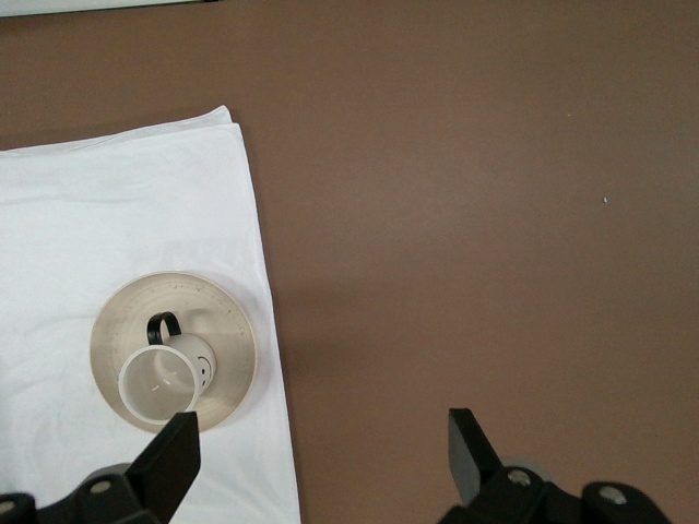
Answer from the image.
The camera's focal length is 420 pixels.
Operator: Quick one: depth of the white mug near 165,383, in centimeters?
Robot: It's roughly 58.0 centimeters from the lens.
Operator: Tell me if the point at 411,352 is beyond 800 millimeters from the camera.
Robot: no
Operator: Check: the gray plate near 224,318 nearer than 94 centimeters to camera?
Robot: yes
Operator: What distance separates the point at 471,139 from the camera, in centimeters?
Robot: Approximately 57.8 centimeters.
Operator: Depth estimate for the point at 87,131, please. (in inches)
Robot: 22.8 inches, roughly.
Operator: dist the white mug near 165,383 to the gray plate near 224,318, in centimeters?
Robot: Close to 12.3 centimeters.
